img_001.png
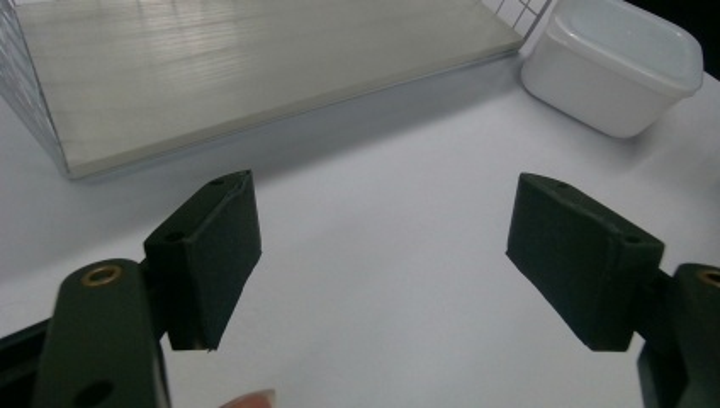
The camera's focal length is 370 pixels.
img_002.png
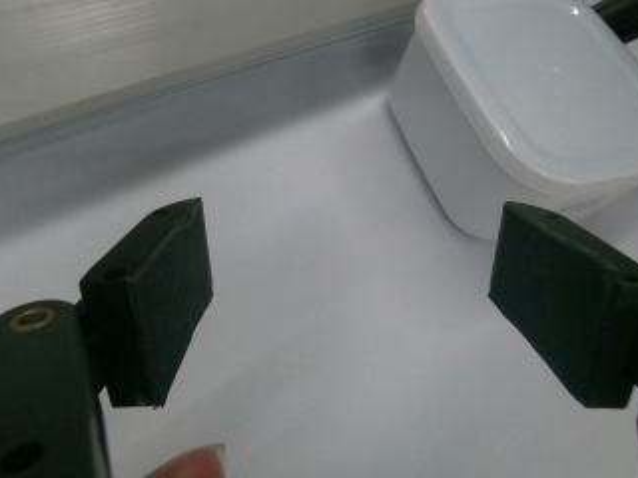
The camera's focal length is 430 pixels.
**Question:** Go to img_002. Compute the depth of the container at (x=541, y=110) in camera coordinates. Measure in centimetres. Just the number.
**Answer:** 18.7

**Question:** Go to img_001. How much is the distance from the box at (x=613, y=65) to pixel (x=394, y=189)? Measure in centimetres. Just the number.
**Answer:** 20.2

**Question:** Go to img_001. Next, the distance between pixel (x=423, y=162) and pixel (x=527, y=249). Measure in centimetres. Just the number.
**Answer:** 17.3

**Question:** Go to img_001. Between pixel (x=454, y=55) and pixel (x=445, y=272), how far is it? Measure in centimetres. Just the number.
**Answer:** 20.3

